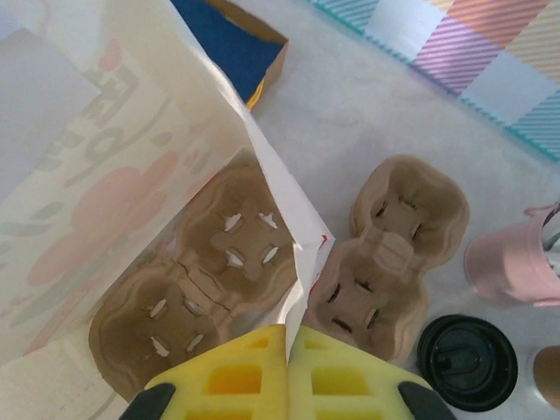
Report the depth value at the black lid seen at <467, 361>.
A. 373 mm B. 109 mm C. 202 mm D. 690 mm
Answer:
A
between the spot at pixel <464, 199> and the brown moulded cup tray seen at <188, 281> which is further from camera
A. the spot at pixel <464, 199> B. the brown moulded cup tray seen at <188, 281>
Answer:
A
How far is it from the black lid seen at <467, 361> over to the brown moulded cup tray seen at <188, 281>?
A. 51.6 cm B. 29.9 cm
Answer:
B
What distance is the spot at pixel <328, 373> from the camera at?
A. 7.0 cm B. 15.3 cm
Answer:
A
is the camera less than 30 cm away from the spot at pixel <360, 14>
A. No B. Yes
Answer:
A
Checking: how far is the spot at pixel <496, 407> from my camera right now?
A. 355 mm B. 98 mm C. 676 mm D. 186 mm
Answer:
A
